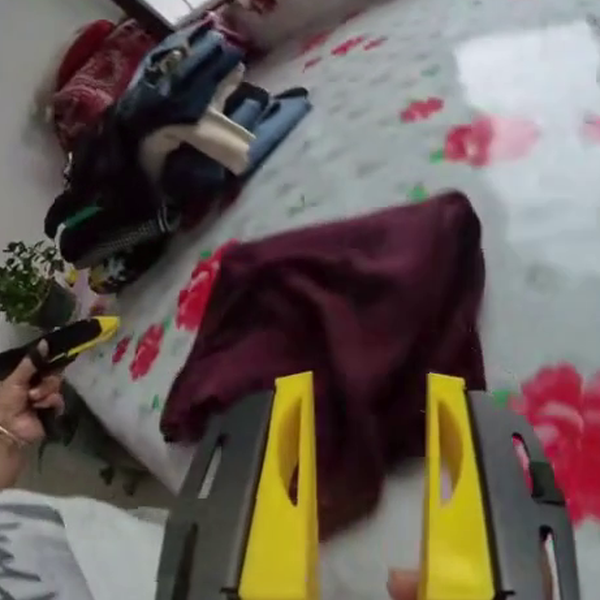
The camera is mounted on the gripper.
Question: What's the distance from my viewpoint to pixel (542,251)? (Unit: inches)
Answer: 14.2

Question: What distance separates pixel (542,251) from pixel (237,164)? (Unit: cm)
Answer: 74.2

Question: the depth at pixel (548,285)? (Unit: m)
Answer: 0.335

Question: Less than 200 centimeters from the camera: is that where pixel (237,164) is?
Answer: Yes

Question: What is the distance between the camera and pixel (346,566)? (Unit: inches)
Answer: 11.7

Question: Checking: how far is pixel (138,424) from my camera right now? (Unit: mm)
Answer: 708

